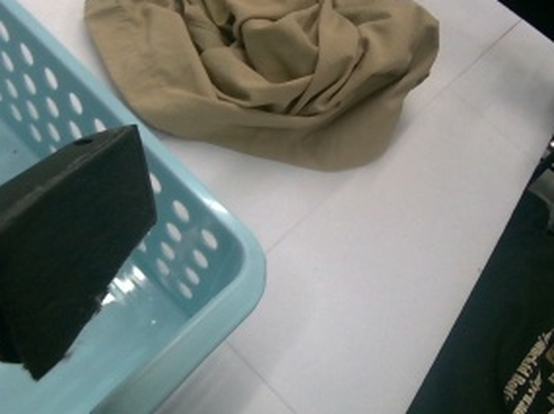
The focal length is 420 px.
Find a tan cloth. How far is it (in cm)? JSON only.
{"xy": [267, 63], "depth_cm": 24.5}
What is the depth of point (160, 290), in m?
0.197
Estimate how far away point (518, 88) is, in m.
0.451
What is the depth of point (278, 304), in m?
0.218
